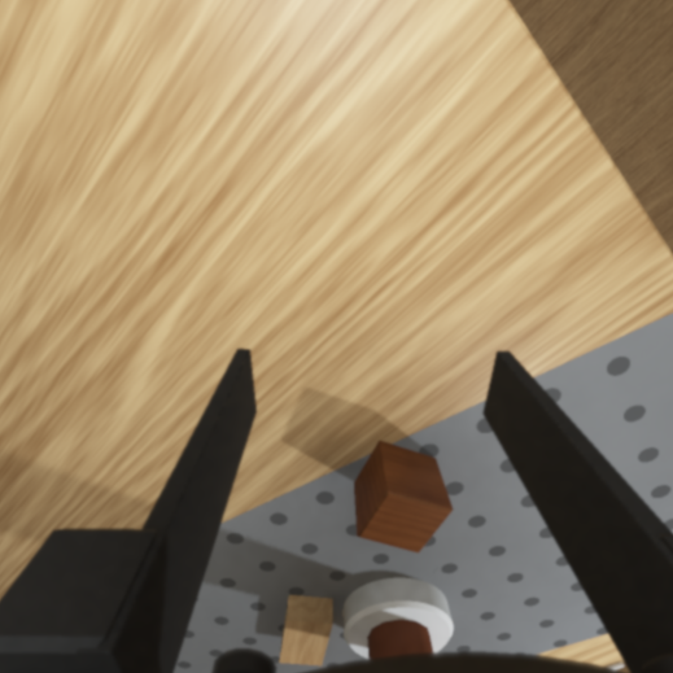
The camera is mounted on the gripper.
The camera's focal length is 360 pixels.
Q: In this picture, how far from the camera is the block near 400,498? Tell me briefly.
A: About 0.198 metres from the camera.
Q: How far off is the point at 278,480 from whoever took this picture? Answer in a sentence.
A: I'd say 0.248 metres.
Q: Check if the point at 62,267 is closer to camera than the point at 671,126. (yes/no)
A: yes
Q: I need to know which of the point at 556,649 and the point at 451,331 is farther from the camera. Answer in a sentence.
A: The point at 556,649 is farther.
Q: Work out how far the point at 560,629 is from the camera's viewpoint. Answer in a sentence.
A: It's roughly 0.333 metres from the lens.
